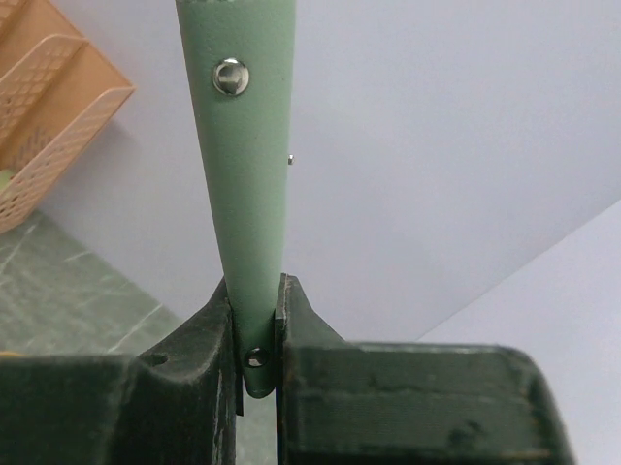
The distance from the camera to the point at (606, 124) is 64 centimetres.
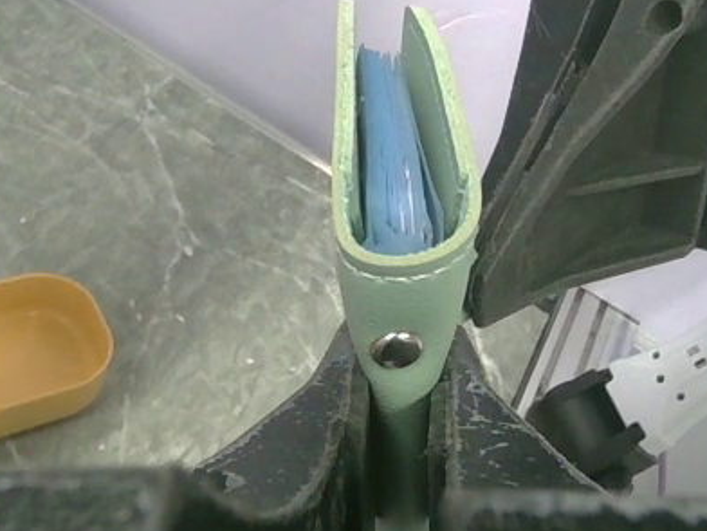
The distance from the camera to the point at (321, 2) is 81 centimetres.
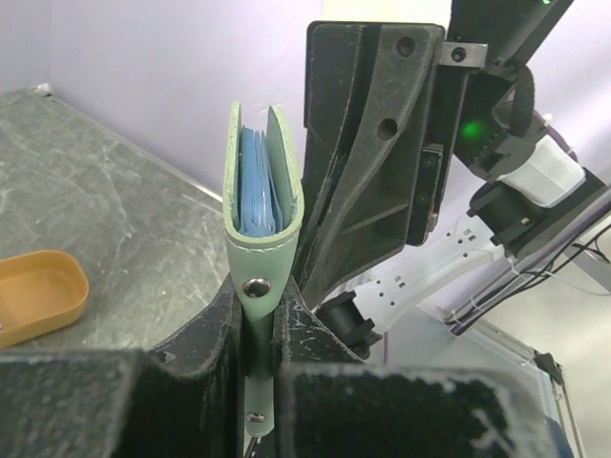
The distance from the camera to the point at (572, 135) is 66 centimetres.
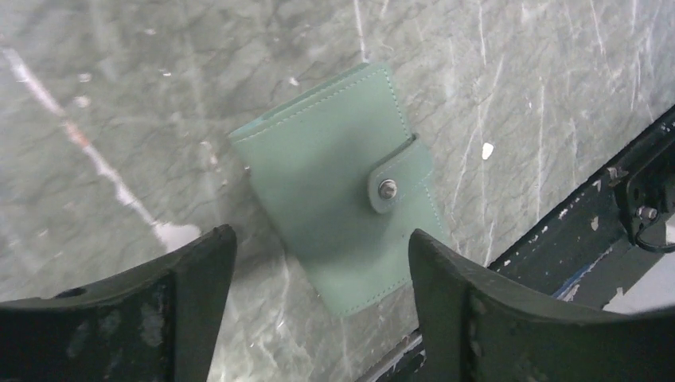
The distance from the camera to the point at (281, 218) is 15 centimetres.
